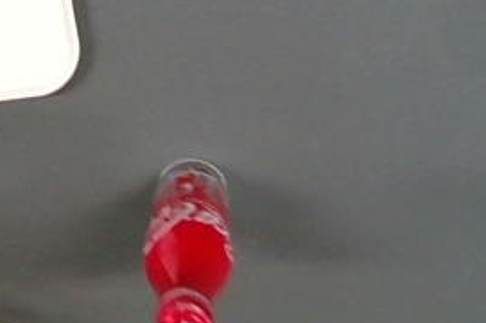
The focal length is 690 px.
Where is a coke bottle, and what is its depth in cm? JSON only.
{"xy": [189, 232], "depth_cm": 39.5}
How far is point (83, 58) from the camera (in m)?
0.48
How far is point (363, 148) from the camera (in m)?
0.49
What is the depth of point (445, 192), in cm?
50.3
